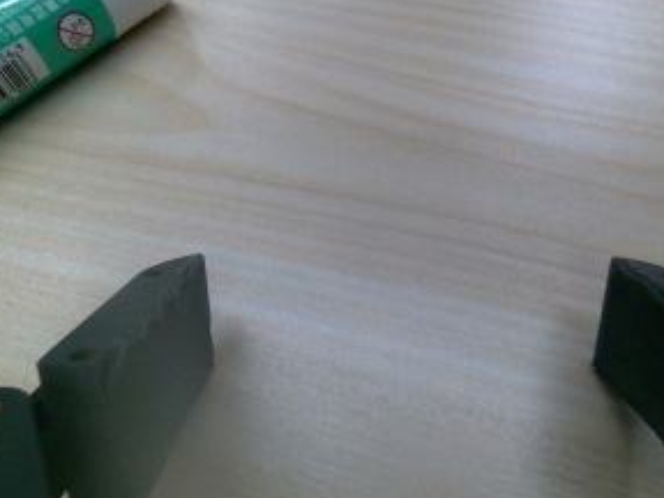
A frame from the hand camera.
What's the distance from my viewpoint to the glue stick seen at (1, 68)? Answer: 12.7cm or so.
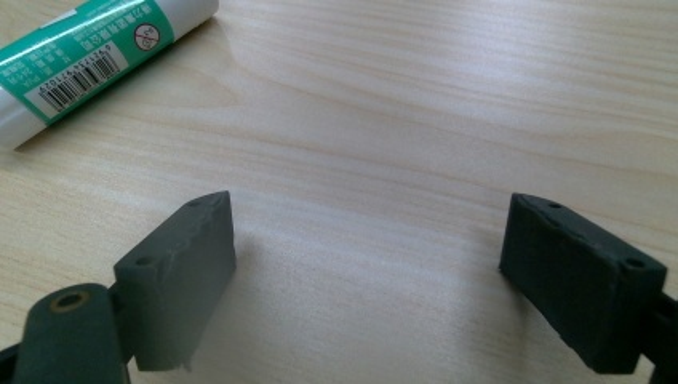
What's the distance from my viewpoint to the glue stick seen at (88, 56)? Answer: 11.9cm or so.
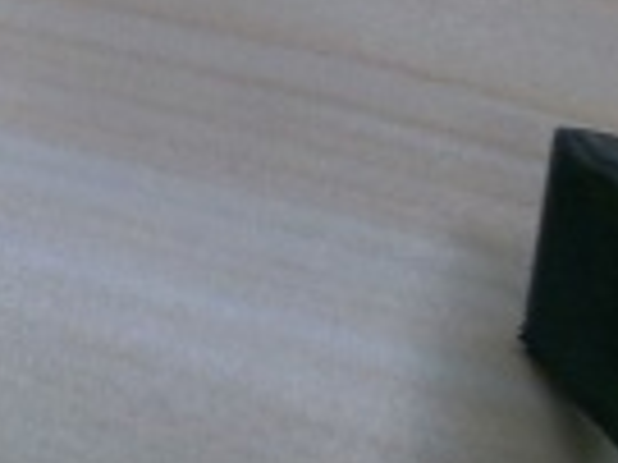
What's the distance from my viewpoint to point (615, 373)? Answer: 8.9cm or so.
